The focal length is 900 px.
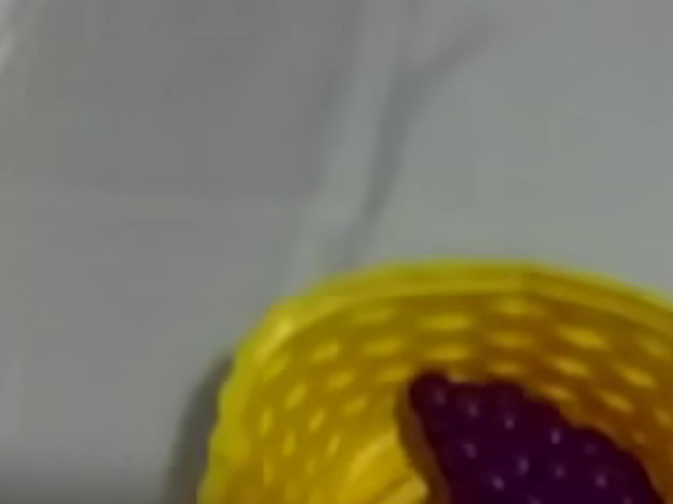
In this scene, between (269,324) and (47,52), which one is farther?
(47,52)

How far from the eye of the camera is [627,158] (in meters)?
0.438

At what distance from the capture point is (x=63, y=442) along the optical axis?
41.8 cm

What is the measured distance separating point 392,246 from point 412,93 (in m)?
0.094

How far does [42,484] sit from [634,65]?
37.8 cm

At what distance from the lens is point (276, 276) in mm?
438

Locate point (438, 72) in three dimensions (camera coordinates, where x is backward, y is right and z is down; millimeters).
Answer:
(-481, 54, -98)

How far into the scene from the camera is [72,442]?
41.7cm

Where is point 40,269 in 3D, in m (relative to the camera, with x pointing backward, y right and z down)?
(-0.466, -0.160, 0.008)

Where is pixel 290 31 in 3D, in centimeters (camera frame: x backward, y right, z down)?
(-51.1, -2.8, -12.8)

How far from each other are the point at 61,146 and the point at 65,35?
8.8 centimetres

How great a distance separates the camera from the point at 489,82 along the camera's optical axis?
47.3 cm

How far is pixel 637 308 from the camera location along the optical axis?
0.306 metres

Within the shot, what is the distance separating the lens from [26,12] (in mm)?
558

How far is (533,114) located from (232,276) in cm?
17.6

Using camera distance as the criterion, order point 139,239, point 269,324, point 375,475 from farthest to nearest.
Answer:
point 139,239
point 375,475
point 269,324

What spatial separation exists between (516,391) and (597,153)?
0.155 meters

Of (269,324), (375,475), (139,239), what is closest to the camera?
(269,324)

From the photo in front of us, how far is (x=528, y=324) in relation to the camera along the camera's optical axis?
32.8 centimetres

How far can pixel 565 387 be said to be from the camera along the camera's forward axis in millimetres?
346

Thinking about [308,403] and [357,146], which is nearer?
[308,403]

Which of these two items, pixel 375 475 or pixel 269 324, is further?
pixel 375 475
